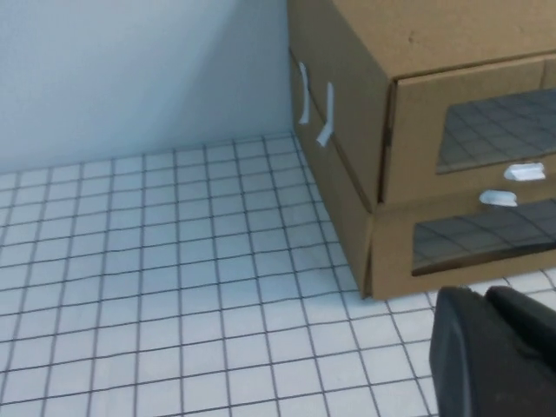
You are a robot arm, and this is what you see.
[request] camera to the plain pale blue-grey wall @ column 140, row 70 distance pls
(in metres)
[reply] About 0.728 metres.
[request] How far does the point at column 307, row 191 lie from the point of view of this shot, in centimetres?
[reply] About 74.2 centimetres.
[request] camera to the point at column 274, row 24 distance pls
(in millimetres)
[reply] About 712 millimetres.
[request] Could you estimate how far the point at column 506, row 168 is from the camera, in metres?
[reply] About 0.498 metres.
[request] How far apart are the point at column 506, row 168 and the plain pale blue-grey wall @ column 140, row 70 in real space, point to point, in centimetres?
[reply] About 48.8 centimetres.
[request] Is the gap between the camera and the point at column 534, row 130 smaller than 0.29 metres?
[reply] Nope.
